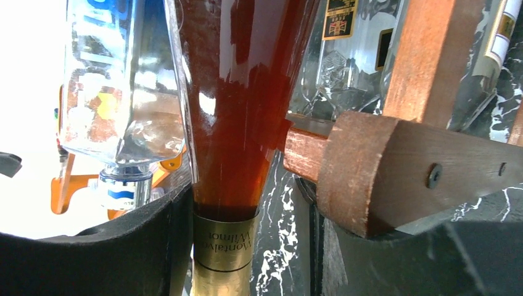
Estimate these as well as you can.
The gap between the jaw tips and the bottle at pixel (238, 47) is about 8 cm.
